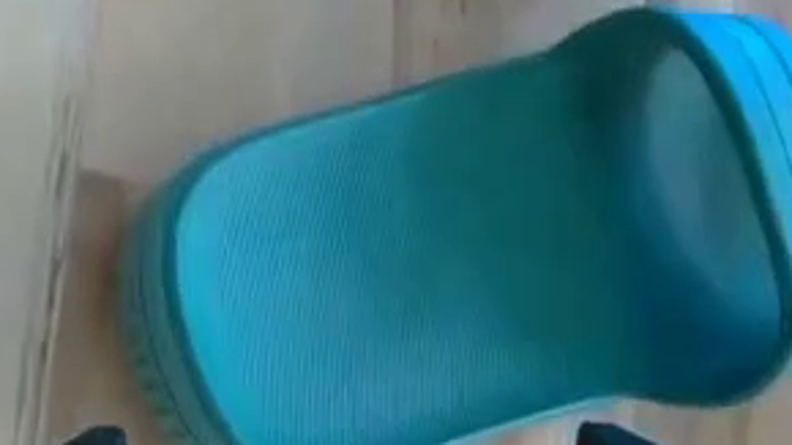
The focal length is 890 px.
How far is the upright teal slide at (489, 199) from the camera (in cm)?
22.2
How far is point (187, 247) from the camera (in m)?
0.17
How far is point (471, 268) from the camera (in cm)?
21.6
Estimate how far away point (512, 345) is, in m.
0.22
